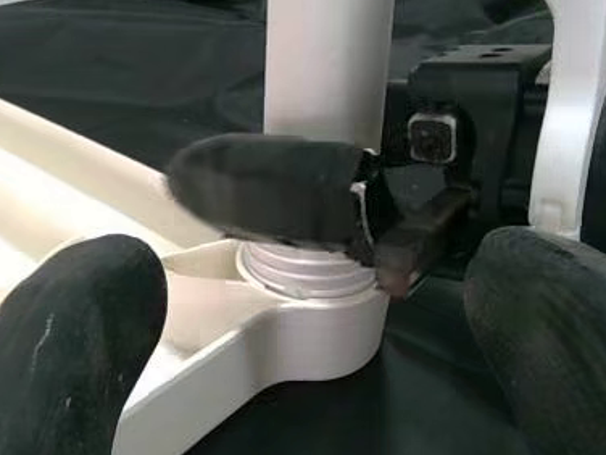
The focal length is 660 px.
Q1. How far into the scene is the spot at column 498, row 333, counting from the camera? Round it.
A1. The camera sees the spot at column 498, row 333 at a depth of 0.09 meters.

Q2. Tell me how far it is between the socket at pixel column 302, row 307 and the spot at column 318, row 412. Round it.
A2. Measured in 3D, the distance from the socket at pixel column 302, row 307 to the spot at column 318, row 412 is 0.03 meters.

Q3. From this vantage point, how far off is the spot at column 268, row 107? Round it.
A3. The spot at column 268, row 107 lies at roughly 0.19 meters from the camera.

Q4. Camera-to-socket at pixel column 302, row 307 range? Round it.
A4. Seen from the camera, the socket at pixel column 302, row 307 lies at a depth of 0.20 meters.

